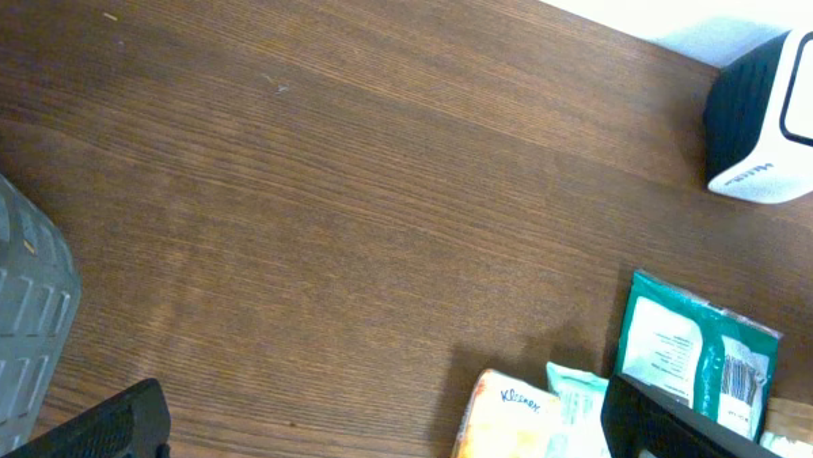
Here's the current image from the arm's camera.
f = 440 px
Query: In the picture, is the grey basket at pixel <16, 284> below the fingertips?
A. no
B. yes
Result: A. no
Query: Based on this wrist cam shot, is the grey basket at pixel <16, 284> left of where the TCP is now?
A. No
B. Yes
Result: B. Yes
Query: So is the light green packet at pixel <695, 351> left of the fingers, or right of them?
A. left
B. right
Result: B. right
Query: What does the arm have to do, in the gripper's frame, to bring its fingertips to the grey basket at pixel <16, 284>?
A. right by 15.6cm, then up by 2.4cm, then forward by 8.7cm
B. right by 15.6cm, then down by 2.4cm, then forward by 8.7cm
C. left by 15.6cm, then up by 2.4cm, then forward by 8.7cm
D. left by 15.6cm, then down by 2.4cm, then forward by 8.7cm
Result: D. left by 15.6cm, then down by 2.4cm, then forward by 8.7cm
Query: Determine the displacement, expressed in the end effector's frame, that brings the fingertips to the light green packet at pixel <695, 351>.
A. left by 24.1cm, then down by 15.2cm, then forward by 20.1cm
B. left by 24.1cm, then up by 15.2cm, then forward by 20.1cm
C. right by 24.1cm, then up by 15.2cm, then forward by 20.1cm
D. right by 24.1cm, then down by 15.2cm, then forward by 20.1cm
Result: D. right by 24.1cm, then down by 15.2cm, then forward by 20.1cm
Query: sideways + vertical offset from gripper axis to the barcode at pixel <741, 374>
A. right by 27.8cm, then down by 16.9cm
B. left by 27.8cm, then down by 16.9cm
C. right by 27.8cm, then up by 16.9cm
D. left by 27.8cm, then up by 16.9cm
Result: A. right by 27.8cm, then down by 16.9cm
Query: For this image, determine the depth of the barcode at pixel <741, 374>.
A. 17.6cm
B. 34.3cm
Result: B. 34.3cm
